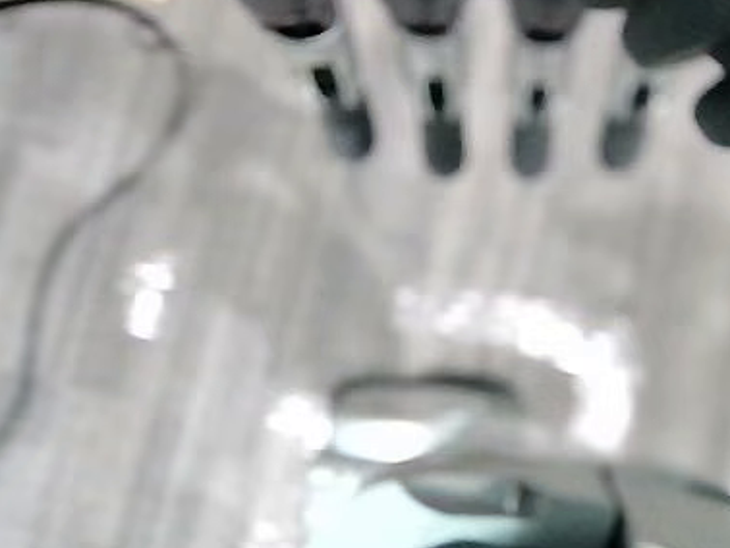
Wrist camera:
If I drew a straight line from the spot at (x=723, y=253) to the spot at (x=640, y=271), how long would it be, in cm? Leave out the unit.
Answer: 9.8
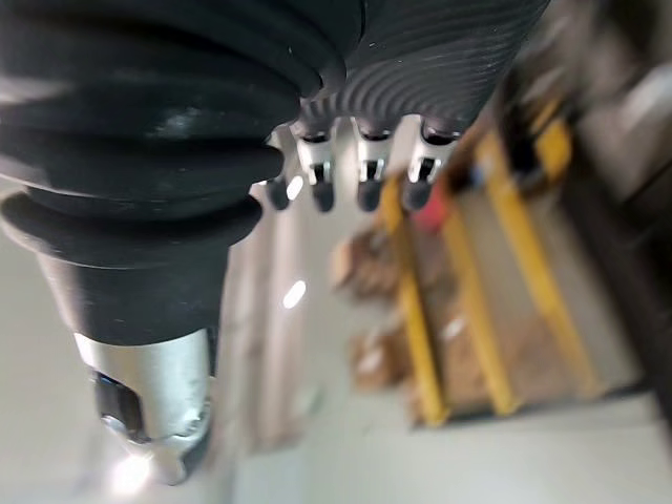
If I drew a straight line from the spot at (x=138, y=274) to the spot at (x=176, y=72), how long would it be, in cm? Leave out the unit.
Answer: 6.2
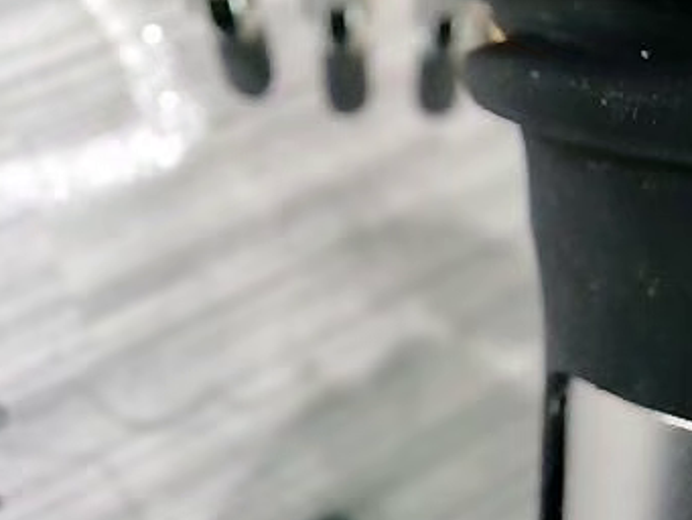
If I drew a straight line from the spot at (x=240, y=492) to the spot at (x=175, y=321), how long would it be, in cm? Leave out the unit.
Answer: 16.3
